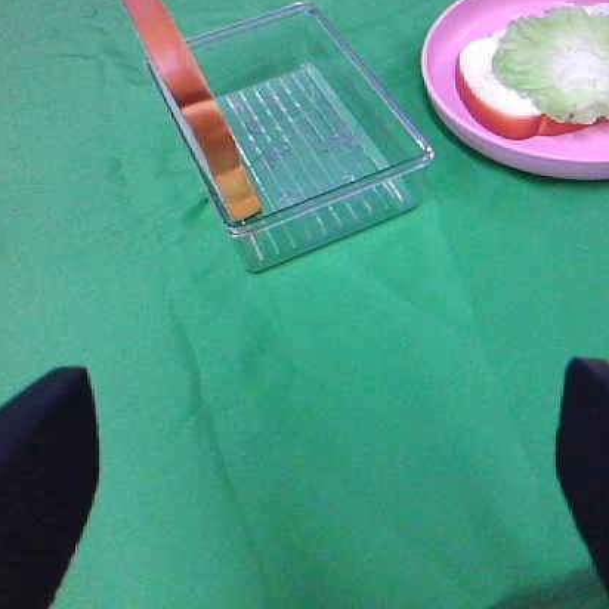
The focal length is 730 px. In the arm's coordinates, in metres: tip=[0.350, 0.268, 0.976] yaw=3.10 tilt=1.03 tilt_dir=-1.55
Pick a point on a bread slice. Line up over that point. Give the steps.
Bread slice: pixel (507, 113)
Going straight down, the gripper lands: below the picture
Gap right in the picture ≈ 0.106 m
Gap up in the picture ≈ 0.307 m
Picture right, in the arm's axes = (cos(yaw), sin(yaw)) = (cos(3.10), sin(3.10)) = (-0.999, 0.042)
Picture up, in the arm's axes = (-sin(yaw), cos(yaw)) = (-0.042, -0.999)
Move = gap right · picture right + gap up · picture up = 0.106 · (-0.999, 0.042) + 0.307 · (-0.042, -0.999) = (-0.119, -0.302) m
Target = tip + move = (0.350, 0.268) + (-0.119, -0.302) = (0.231, -0.034) m
Length of the move = √((-0.119)² + (-0.302)²) = 0.325 m
Lined up already (within 0.02 m)? 0.325 ≥ 0.02, so no
